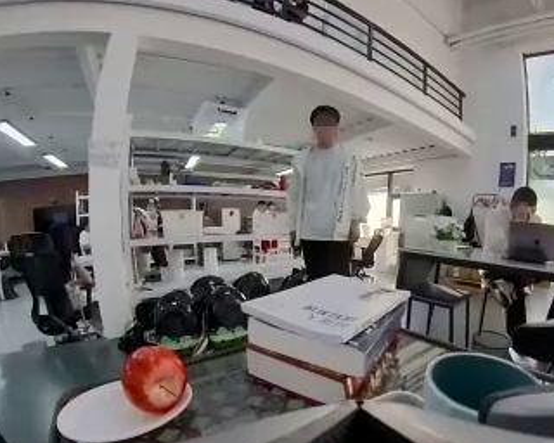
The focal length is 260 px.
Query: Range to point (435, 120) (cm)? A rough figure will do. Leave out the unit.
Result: 347
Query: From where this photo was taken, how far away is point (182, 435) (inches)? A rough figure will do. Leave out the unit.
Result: 10
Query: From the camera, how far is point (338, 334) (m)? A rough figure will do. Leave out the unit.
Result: 0.27
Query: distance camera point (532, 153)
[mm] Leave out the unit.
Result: 3118
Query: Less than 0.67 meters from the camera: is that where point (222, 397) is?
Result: Yes.
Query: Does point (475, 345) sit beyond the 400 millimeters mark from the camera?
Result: Yes.
